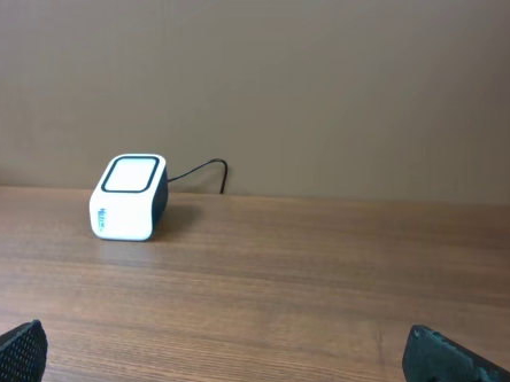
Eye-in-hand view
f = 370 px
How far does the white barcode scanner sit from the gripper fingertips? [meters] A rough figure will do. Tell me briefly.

The white barcode scanner sits 0.42 m from the gripper's fingertips.

